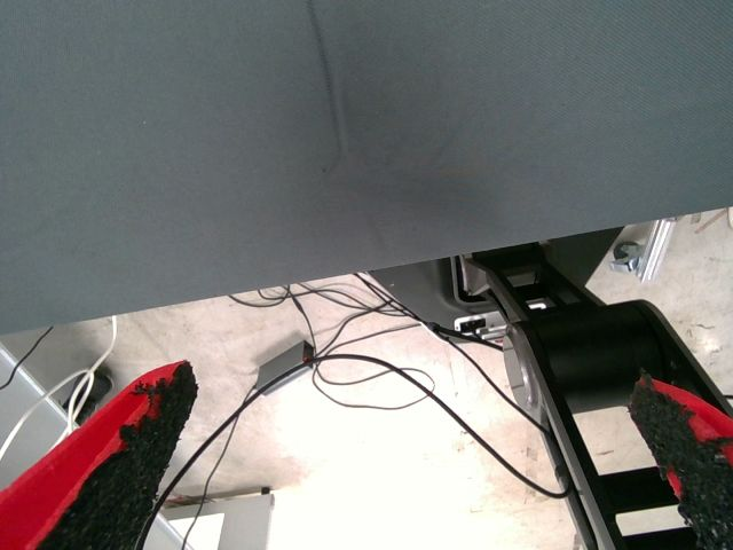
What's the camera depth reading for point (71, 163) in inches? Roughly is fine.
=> Depth: 8 in.
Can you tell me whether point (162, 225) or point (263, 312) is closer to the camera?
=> Point (162, 225) sits closer.
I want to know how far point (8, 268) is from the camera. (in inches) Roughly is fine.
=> 10 in from the camera.
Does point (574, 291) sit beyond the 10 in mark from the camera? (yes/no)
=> yes
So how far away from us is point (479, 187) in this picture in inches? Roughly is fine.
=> Looks like 9 in.
